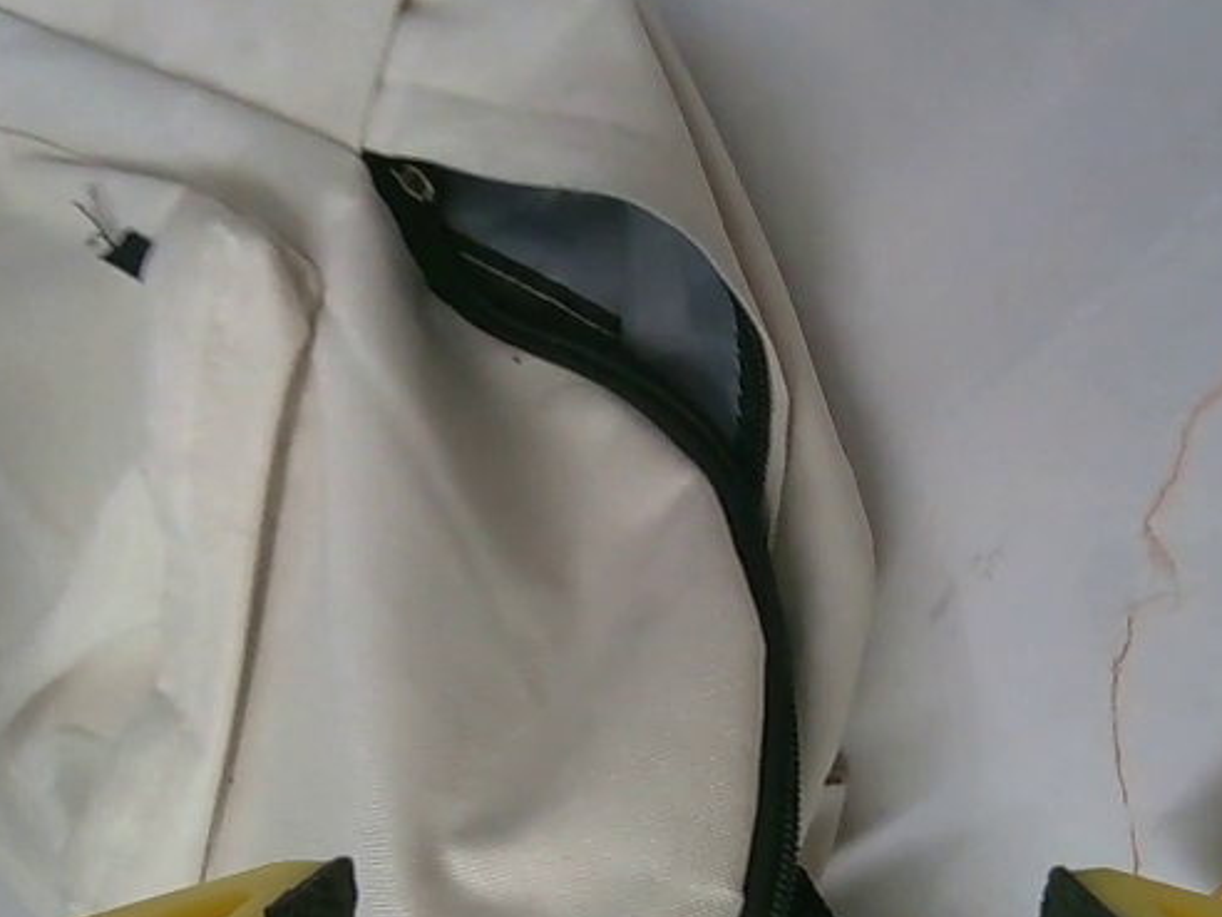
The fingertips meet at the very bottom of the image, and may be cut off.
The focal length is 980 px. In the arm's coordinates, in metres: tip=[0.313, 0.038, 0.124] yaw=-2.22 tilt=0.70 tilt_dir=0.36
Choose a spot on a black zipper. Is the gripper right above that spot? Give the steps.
Black zipper: at (781, 716)
Going straight down, the gripper lands at: (1035, 695)
Gap right in the image ≈ -0.035 m
Gap up in the image ≈ -0.003 m
Image right, in the arm's axes = (cos(yaw), sin(yaw)) = (cos(-2.22), sin(-2.22)) = (-0.605, -0.797)
Image up, in the arm's axes = (-sin(yaw), cos(yaw)) = (0.797, -0.605)
Move = gap right × image right + gap up × image up = -0.035 × (-0.605, -0.797) + (-0.003) × (0.797, -0.605) = (0.019, 0.030) m
New position = tip + move = (0.313, 0.038) + (0.019, 0.030) = (0.332, 0.068) m
Distance to move = √(0.019² + 0.030²) = 0.036 m
Lined up (within 0.02 m)? 0.036 ≥ 0.02, so no
